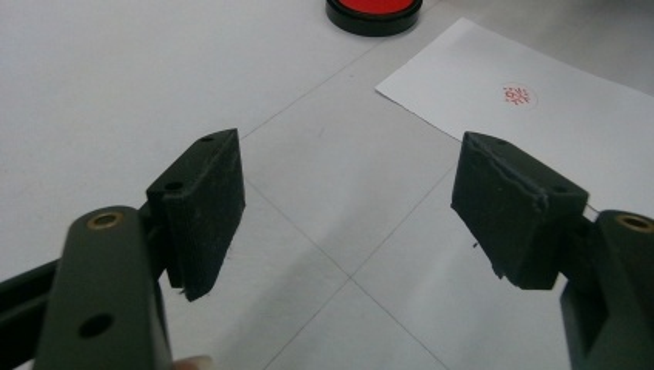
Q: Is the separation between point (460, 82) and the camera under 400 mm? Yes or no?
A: Yes
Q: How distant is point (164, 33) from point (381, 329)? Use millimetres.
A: Around 232 mm, point to point.
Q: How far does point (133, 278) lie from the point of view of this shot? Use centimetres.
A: 6.0 cm from the camera.
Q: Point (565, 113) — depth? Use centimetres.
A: Estimated at 19.3 cm.
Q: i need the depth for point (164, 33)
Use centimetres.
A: It's 23.0 cm away.
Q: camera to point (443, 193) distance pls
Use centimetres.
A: I'd say 16.4 cm.
